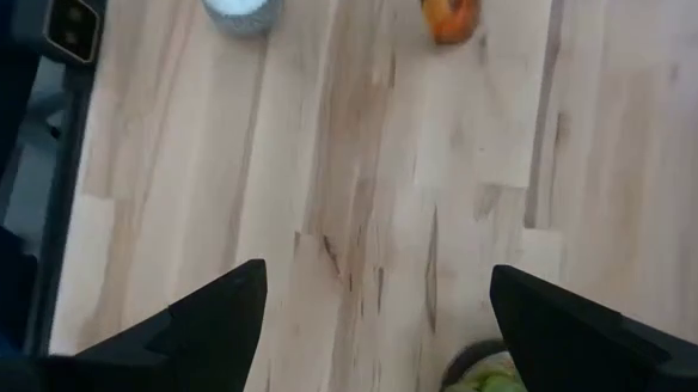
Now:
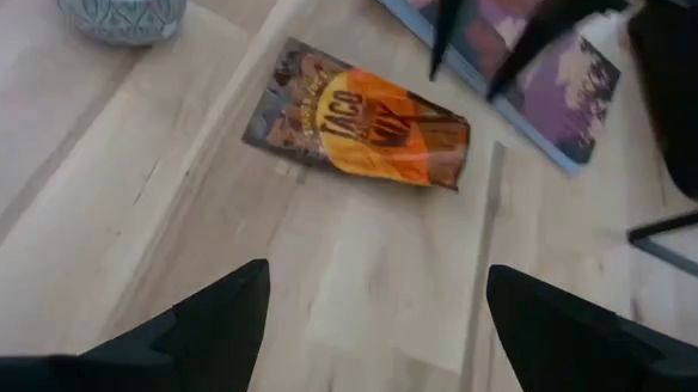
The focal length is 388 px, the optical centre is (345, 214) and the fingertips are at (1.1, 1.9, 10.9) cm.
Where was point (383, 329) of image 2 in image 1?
[465, 169]
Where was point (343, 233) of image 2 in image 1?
[428, 111]
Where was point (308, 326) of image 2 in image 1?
[415, 180]
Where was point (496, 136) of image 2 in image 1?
out of view
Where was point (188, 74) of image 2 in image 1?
[299, 34]
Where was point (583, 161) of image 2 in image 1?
out of view
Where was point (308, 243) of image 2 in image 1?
[405, 125]
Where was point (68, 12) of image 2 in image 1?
[226, 29]
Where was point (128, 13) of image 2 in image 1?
[257, 16]
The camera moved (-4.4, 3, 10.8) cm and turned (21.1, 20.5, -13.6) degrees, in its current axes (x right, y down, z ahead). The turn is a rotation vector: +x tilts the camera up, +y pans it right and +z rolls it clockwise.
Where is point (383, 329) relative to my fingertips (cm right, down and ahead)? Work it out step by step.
Match in image 1: (465, 169)
Lens distortion: small
Corrected for the turn = (465, 169) rotated by (-21.1, -20.5, 13.6) degrees = (314, 326)
Disparity in x = 314 − 383 = -69 px
Pixels from centre = 314 − 345 = -31 px
Depth = (focal length × move right − pixels from centre × move ahead) ÷ disparity = (388 × (-4.4) − (-31) × 10.8) ÷ (-69) = (-1707.2 − (-334.8)) ÷ (-69) = -1372.4 ÷ (-69) = 19.9 cm
Right of the camera = (x − centre x) × depth ÷ focal length = (383 − 345) × 19.9 ÷ 388 = 1.9 cm
Down from the camera = (y − centre y) × depth ÷ focal length = (329 − 214) × 19.9 ÷ 388 = 5.9 cm
From the fingertips = (right, down, depth) − fingertips = (1.9, 5.9, 19.9) − (1.1, 1.9, 10.9) = (0.8, 4.0, 9.0) cm
Is that point where the fingertips would close? no
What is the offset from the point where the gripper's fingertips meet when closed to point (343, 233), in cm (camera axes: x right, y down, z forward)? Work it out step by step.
Match in image 1: (428, 111)
Lens distortion: small
Corrected for the turn = (428, 111) rotated by (-21.1, -20.5, 13.6) degrees = (291, 262)
Disparity in x = 291 − 343 = -52 px
Pixels from centre = 291 − 345 = -54 px
Depth = (focal length × move right − pixels from centre × move ahead) ÷ disparity = (388 × (-4.4) − (-54) × 10.8) ÷ (-52) = (-1707.2 − (-583.2)) ÷ (-52) = -1124 ÷ (-52) = 21.6 cm
Right of the camera = (x − centre x) × depth ÷ focal length = (343 − 345) × 21.6 ÷ 388 = -0.1 cm
Down from the camera = (y − centre y) × depth ÷ focal length = (233 − 214) × 21.6 ÷ 388 = 1.1 cm
From the fingertips = (right, down, depth) − fingertips = (-0.1, 1.1, 21.6) − (1.1, 1.9, 10.9) = (-1.2, -0.8, 10.7) cm
Is that point where the fingertips would close? no
